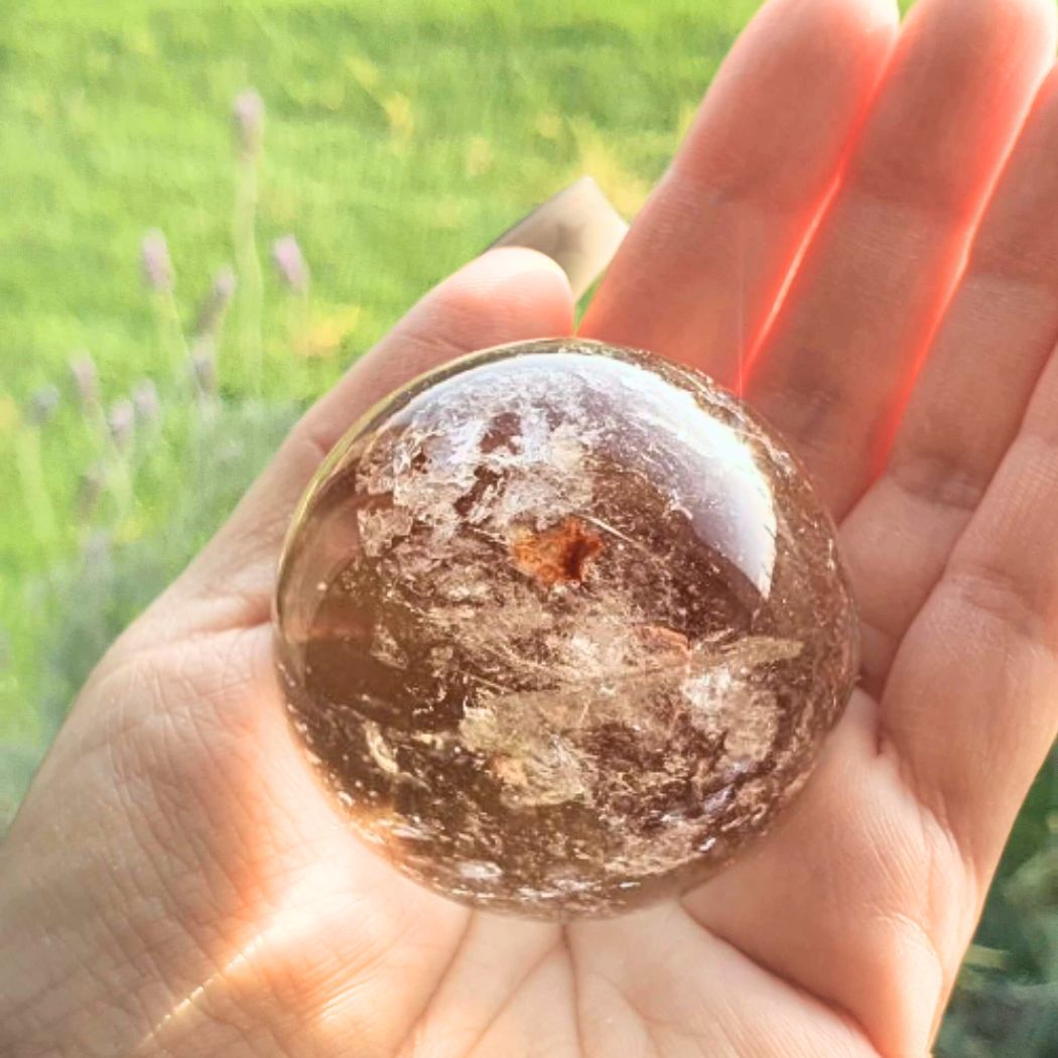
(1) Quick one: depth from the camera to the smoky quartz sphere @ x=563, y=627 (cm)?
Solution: The smoky quartz sphere @ x=563, y=627 sits about 23.1 cm away.
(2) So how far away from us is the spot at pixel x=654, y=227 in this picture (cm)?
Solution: The camera is 31.7 cm from the spot at pixel x=654, y=227.
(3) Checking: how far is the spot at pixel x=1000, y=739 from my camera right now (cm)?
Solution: Approximately 28.3 cm.
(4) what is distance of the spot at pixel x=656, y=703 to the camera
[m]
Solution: I'd estimate 0.231 m.
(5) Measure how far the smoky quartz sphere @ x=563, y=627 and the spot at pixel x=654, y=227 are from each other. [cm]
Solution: Somewhere around 10.3 cm.
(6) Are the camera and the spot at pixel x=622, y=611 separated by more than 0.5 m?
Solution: Nope
